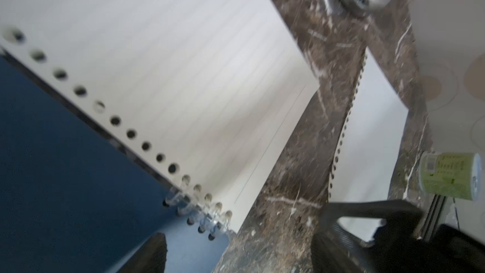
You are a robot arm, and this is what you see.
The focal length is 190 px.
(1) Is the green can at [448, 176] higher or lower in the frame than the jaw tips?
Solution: higher
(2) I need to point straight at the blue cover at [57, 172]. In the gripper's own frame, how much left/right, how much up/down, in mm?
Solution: left 85 mm and up 33 mm
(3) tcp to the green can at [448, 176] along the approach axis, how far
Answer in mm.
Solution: around 186 mm
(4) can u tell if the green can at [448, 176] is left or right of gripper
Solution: right
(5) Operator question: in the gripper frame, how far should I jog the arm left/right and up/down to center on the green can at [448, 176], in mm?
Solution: right 348 mm and down 108 mm
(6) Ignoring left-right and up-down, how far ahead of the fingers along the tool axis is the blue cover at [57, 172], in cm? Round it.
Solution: around 1 cm
